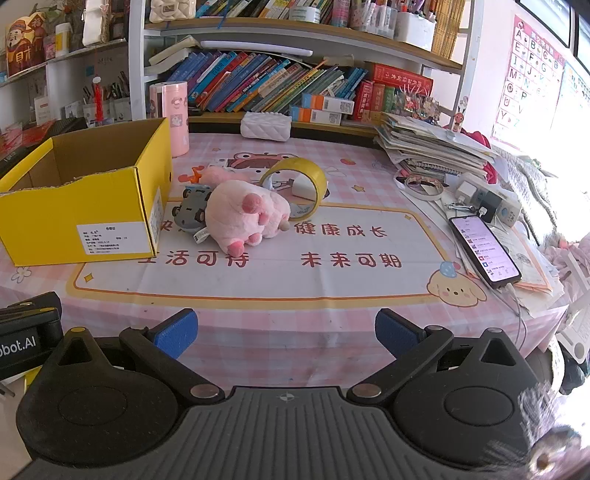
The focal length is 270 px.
> I'd like the distance from the camera to the spot at pixel (136, 206).
roughly 25.6 cm
> For the log: distance between the spot at pixel (463, 257) and the spot at pixel (149, 233)?
roughly 43.9 cm
> how far away is the spot at pixel (158, 229) from the camera in this shot
roughly 32.6 cm
